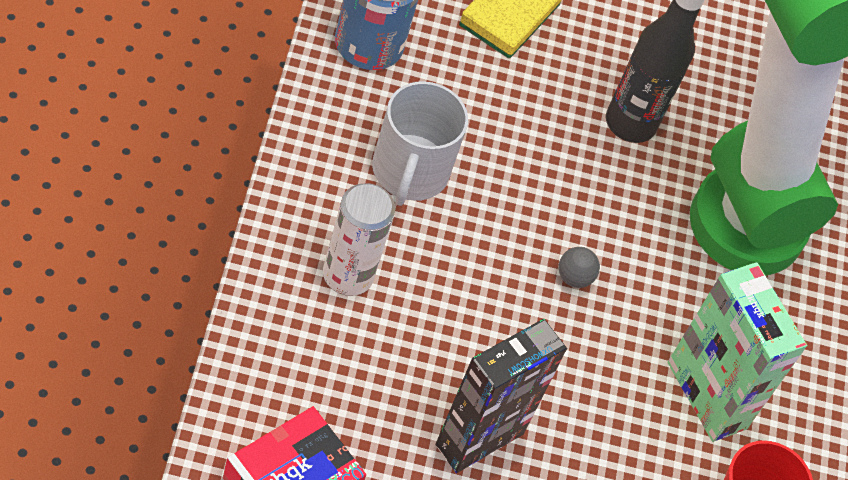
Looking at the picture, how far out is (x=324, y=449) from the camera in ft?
5.895

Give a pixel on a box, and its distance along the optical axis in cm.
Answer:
[500,395], 173.8 cm

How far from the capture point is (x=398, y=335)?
6.333 ft

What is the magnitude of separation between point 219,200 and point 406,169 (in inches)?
35.02

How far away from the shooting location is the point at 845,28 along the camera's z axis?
65.73 inches

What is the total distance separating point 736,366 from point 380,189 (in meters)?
0.382

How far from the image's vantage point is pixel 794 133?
6.066 feet

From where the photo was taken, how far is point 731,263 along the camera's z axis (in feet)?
6.672

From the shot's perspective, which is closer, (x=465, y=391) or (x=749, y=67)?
(x=465, y=391)

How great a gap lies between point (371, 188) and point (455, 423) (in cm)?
24.1

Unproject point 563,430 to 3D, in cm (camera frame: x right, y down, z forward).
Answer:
(13.8, 18.9, 190.7)

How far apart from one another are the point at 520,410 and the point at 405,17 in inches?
18.25

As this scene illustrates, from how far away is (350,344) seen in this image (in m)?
1.915

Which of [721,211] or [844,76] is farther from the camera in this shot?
[844,76]

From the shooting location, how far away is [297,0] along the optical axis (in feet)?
9.866

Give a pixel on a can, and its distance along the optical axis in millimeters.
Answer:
[358, 239], 1851 millimeters

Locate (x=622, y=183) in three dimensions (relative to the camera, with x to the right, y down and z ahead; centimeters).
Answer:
(21.5, -6.1, 208.2)

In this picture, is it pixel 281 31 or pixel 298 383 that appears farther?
pixel 281 31

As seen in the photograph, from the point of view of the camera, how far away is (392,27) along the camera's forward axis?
2035 mm
